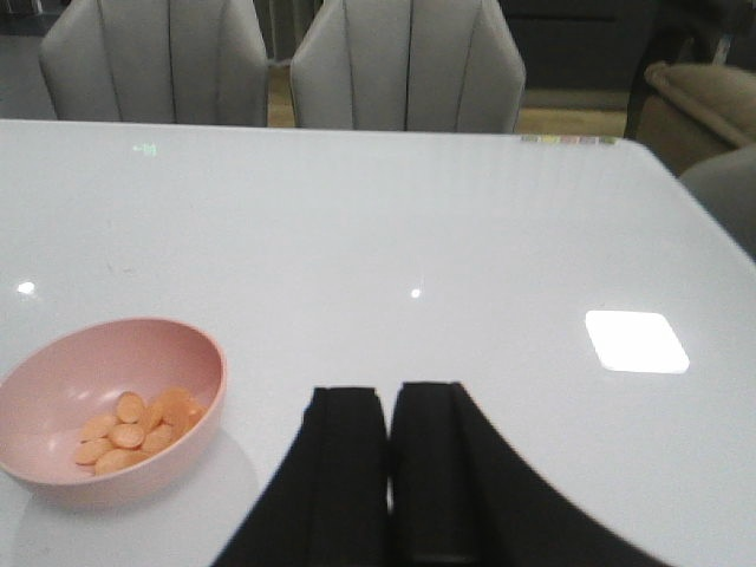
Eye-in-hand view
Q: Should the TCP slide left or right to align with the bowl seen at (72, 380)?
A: left
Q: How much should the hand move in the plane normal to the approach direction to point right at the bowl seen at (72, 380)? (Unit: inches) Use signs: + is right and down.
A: (-7.7, 4.9)
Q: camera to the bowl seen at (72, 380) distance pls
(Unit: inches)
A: 14.6
